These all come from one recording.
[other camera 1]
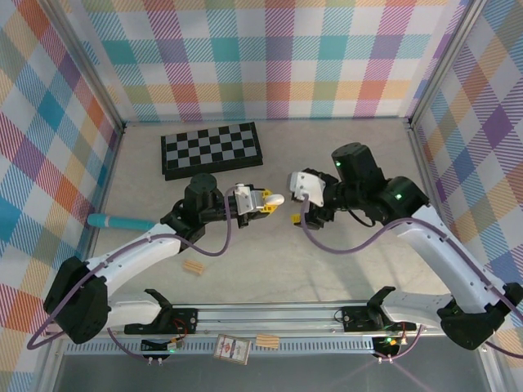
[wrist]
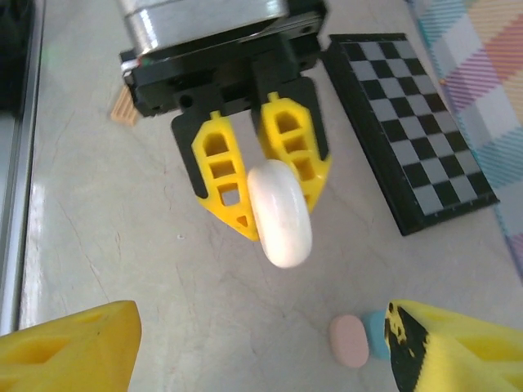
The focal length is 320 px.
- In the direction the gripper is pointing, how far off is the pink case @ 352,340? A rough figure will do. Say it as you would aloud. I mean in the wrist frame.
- Two hundred one millimetres.
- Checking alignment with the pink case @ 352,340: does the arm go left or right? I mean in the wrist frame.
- Right.
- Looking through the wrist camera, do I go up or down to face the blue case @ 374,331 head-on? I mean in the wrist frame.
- Down.
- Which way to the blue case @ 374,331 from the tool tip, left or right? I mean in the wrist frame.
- Right.
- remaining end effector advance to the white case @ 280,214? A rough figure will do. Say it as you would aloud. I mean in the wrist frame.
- Forty-nine millimetres.
